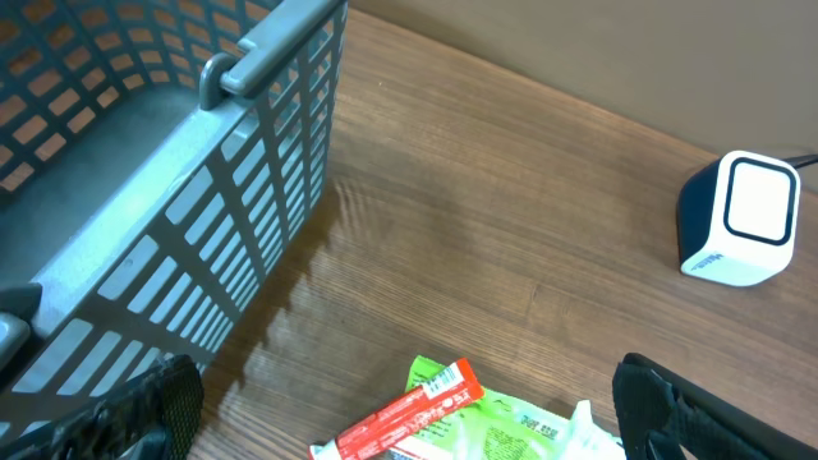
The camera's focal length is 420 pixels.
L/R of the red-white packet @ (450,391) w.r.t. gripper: Right
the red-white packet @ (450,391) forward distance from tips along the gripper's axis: 17 cm
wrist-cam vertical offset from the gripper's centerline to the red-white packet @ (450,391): Down: 19 cm
